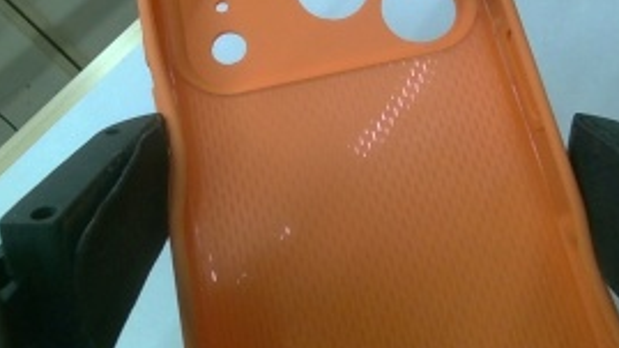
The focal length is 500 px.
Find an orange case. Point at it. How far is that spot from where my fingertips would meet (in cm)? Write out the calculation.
Where the fingertips would meet: pixel (363, 139), depth: about 11.2 cm
Orange case: pixel (383, 243), depth: about 8.6 cm
Ahead = object depth - fingertip depth = 8.6 - 11.2 = -2.6 cm
Right of the fingertips: about 0.1 cm
Down from the fingertips: about 1.6 cm
Distance = sqrt(ahead^2 + right^2 + down^2) = sqrt((-2.6)^2 + 0.1^2 + 1.6^2) = 3.1 cm
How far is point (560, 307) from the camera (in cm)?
8.2
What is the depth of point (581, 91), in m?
0.189
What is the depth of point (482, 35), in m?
0.095
